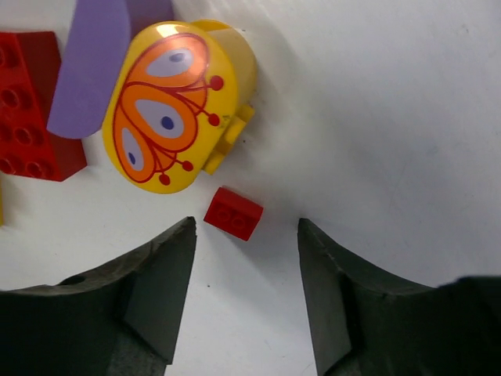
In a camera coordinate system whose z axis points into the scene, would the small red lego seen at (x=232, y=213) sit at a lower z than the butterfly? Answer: no
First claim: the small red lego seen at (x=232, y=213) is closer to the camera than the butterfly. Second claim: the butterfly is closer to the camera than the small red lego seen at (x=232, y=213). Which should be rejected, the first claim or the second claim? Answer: the first claim
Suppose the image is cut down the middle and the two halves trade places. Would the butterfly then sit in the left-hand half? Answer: no
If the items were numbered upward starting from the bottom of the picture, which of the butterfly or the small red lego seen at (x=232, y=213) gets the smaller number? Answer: the small red lego
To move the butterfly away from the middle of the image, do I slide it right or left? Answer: left
